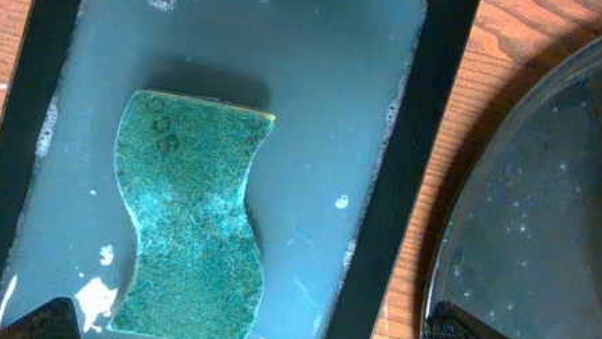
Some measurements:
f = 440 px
- Is the gap between the gripper fingertips and the rectangular dark teal tray @ (431, 129) larger than 30 centimeters, measured in a straight line? True or false?
= False
- Please determine whether the black tray @ (401, 182) is within 6 centimeters of the gripper's fingertips in straight-line distance. True or false?
= False
- Up or down in the image: which way must the green sponge @ (193, 215) move to reach the rectangular dark teal tray @ (431, 129)?
= up
- To put the black tray @ (401, 182) where the green sponge @ (193, 215) is, should it go right or left in the photo?
= left
